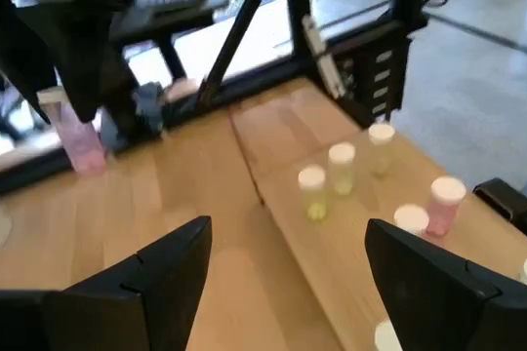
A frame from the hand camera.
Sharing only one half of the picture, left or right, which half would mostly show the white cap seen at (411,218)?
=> right
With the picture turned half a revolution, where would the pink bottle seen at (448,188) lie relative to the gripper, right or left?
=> left
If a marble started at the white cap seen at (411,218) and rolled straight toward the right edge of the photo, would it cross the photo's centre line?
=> no
